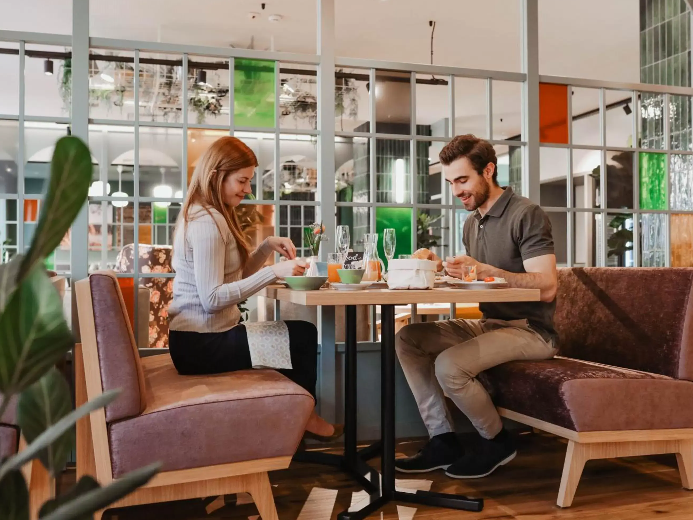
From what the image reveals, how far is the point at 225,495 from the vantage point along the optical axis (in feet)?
7.86

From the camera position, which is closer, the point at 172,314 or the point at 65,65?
the point at 172,314

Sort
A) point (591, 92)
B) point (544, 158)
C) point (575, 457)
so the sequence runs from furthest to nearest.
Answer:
point (544, 158) → point (591, 92) → point (575, 457)

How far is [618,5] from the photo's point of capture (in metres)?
5.38

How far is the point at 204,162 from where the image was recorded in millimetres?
2373

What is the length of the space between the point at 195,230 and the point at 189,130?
2.95ft

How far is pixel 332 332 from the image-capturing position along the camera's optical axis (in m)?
2.98

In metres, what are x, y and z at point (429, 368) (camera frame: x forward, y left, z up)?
(2.75, -0.36, -0.47)

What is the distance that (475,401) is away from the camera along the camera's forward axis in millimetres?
2506

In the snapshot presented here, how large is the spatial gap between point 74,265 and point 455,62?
5249 mm

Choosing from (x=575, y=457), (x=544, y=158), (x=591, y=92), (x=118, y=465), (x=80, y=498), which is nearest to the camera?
(x=80, y=498)

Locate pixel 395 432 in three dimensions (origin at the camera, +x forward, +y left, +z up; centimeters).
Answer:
(309, -24, -84)

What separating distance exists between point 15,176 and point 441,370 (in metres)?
1.97

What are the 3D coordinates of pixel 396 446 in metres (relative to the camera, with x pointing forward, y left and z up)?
(3.04, -0.24, -0.88)

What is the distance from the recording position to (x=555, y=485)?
2449 mm

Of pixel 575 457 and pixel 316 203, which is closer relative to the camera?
pixel 575 457

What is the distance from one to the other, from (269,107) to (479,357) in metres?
1.50

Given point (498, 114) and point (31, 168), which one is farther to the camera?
point (498, 114)

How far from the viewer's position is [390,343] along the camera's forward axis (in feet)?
7.29

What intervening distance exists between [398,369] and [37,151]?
1913mm

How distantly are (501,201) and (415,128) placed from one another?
0.75 metres

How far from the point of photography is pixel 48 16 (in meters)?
5.40

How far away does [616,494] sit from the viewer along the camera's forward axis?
7.74 feet
